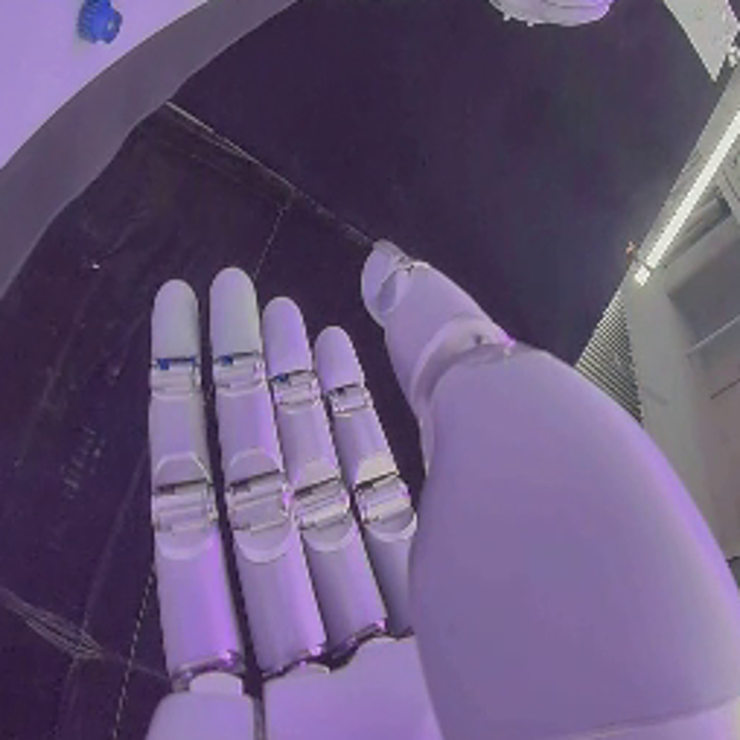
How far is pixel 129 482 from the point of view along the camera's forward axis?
0.658 m

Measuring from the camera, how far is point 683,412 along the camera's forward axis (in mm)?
1789

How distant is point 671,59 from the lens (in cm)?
75.9

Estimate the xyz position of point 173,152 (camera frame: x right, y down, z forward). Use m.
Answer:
(-0.467, -0.393, 0.824)

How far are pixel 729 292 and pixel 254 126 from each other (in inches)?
114.19

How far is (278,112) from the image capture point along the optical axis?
848 millimetres

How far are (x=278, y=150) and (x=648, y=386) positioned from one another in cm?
185.7

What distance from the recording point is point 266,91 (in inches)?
32.64

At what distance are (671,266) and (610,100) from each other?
6.761 feet

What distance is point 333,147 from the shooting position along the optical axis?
88.4 centimetres

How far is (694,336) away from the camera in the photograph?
81.97 inches

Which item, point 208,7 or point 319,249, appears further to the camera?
point 319,249

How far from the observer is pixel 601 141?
87.4 centimetres

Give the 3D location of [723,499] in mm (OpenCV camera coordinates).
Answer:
(2149, 641, 1696)

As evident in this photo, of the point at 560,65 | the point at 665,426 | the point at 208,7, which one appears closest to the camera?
the point at 208,7

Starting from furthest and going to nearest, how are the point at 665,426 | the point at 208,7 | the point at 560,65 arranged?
1. the point at 665,426
2. the point at 560,65
3. the point at 208,7

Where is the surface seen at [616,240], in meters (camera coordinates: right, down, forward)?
(0.711, -0.324, 0.984)

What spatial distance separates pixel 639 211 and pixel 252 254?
42.03 inches

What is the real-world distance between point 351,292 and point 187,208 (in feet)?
1.320

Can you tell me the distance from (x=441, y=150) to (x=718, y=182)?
2580 mm

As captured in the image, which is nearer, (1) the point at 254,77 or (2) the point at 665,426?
(1) the point at 254,77

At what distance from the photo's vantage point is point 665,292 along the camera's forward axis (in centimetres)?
223.5

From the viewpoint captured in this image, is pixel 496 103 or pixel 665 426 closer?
pixel 496 103
